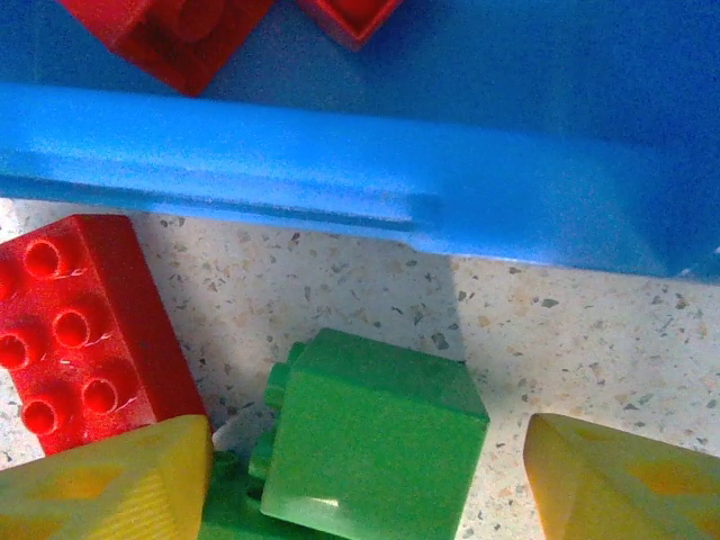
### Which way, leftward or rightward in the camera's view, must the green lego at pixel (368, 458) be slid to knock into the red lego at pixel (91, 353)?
leftward

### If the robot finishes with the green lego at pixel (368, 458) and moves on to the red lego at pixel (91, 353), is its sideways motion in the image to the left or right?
left

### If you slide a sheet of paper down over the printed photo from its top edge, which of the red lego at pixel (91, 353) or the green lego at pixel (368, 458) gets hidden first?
the red lego

